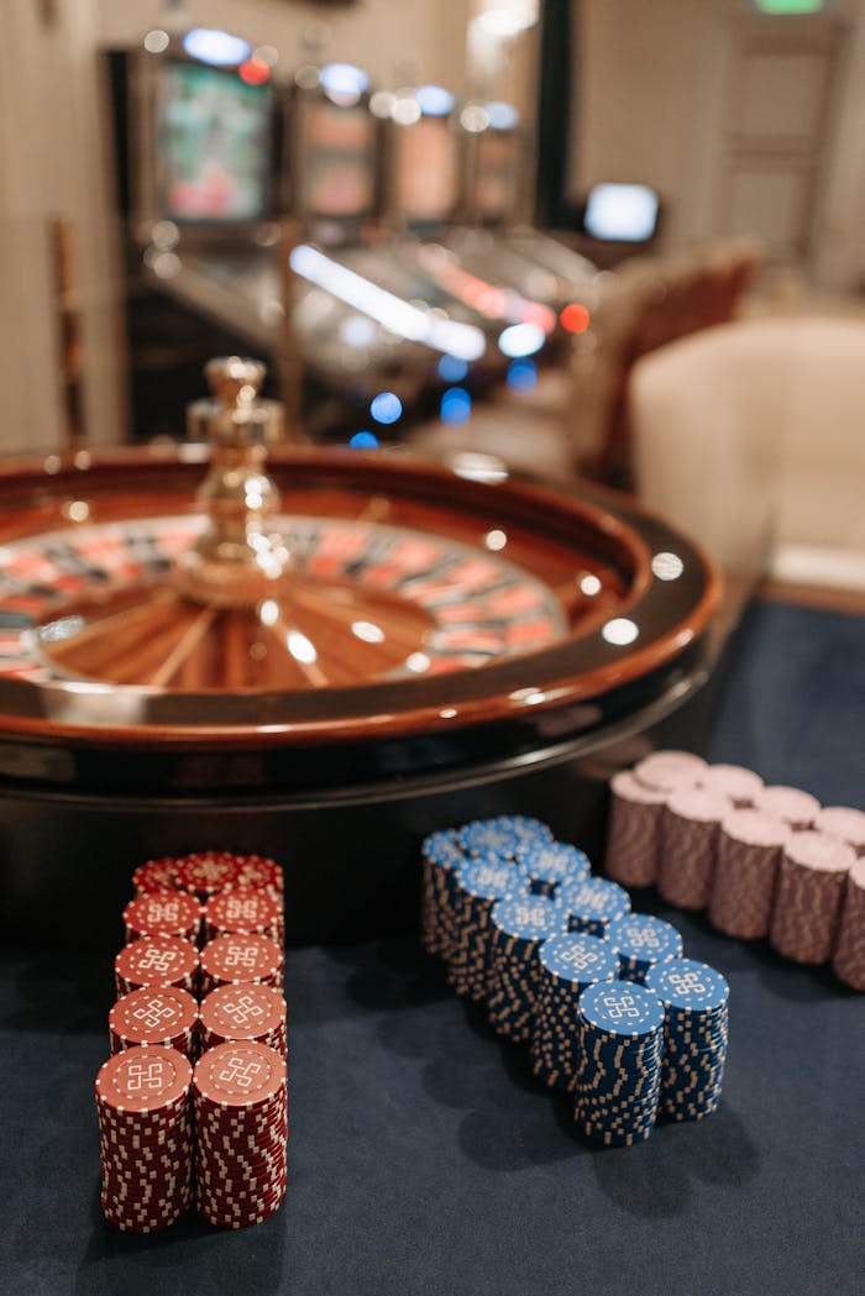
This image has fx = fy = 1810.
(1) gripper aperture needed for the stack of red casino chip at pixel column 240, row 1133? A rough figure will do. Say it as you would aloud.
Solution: four centimetres
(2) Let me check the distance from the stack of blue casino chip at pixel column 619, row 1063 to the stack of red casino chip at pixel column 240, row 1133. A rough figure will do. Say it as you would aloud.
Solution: eighteen centimetres
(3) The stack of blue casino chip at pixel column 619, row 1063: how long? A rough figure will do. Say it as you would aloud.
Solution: eight centimetres
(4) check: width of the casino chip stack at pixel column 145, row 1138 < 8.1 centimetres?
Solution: yes
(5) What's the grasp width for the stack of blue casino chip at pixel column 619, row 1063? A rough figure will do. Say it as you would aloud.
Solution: four centimetres
